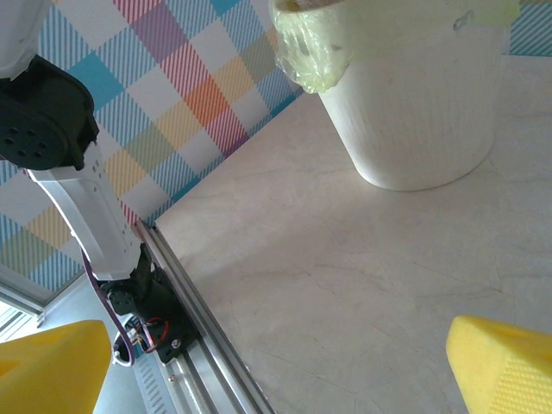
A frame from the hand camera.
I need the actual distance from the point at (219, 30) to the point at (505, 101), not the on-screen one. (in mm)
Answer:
589 mm
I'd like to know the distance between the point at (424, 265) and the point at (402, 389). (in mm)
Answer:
153 mm
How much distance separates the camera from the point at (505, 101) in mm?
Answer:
550 mm
